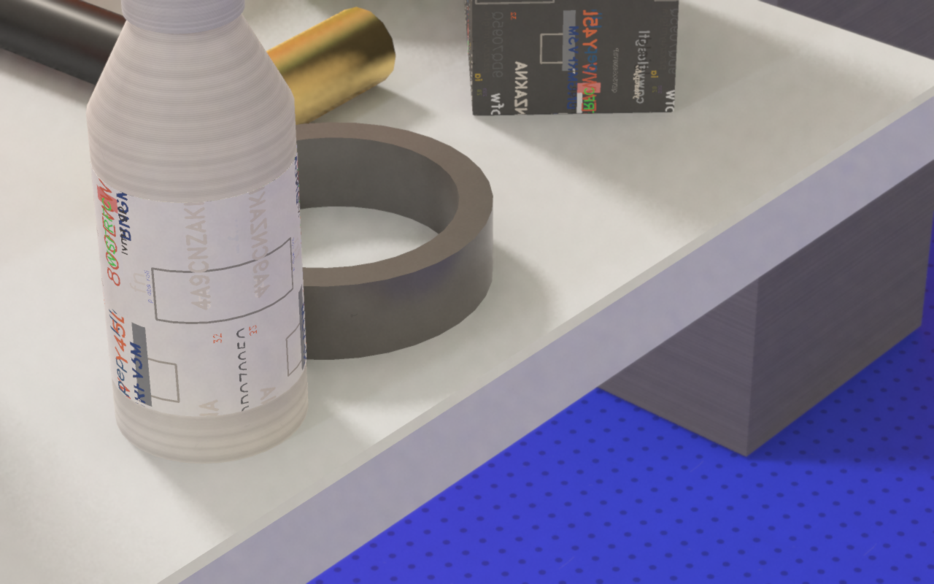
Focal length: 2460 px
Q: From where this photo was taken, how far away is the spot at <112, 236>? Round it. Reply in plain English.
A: It's roughly 62 cm from the lens.
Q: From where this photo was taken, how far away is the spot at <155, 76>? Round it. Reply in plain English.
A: It's roughly 59 cm from the lens.
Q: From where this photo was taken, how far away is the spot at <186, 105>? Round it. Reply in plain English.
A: It's roughly 59 cm from the lens.
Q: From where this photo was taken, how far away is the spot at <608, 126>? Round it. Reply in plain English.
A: It's roughly 80 cm from the lens.
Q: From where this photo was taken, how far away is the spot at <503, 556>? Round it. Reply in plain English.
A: It's roughly 204 cm from the lens.
